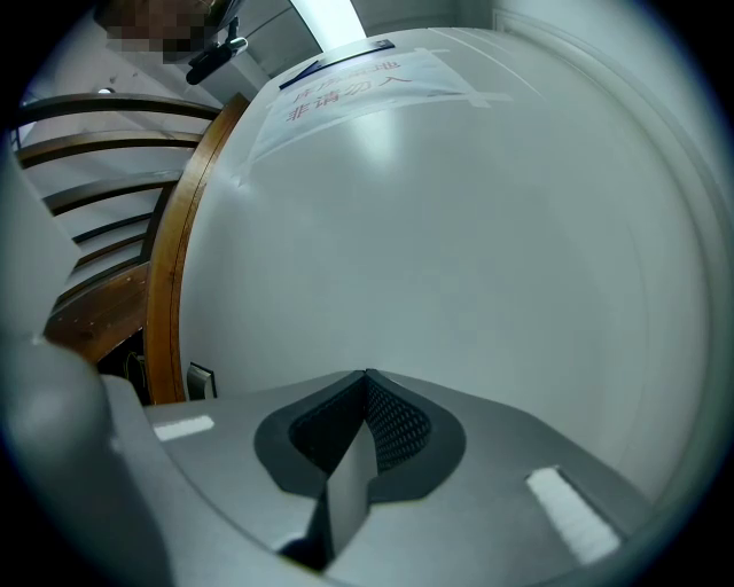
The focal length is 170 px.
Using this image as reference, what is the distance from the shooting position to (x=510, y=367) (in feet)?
0.26

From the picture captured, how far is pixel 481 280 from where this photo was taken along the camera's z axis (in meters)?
0.09

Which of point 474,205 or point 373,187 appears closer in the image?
point 474,205

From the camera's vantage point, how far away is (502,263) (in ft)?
0.30

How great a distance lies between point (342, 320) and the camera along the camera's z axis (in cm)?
11.6

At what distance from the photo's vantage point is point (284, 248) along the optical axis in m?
0.14

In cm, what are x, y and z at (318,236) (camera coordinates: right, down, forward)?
(-4.0, -4.3, 13.3)

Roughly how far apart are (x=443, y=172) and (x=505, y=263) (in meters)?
0.08

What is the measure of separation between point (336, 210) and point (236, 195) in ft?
0.59

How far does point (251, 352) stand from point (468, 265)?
18.8 centimetres

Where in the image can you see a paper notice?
(354, 98)

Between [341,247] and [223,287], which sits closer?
[341,247]

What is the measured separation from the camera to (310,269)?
130 mm

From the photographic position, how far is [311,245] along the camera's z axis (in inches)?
5.24

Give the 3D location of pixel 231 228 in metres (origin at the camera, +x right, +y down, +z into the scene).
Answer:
(-0.172, -0.078, 0.178)

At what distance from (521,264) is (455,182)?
0.07 m

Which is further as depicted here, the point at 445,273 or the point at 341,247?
the point at 341,247

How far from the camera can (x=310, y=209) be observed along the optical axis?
14.0 centimetres
